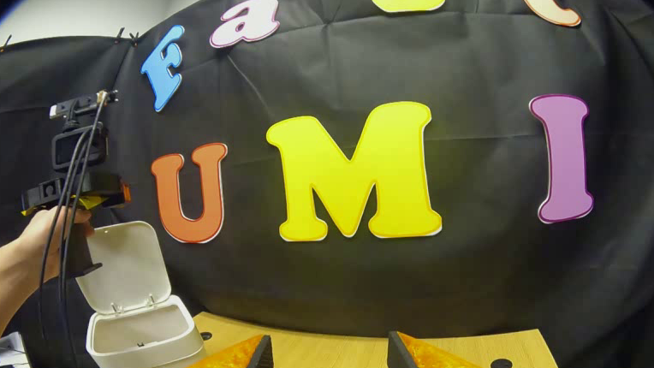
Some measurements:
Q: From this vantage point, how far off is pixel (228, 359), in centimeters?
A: 10.1cm.
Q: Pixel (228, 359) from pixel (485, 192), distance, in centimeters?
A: 54.5cm.
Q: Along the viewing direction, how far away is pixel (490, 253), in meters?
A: 0.497m.
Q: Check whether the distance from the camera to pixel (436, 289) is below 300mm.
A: Nope.
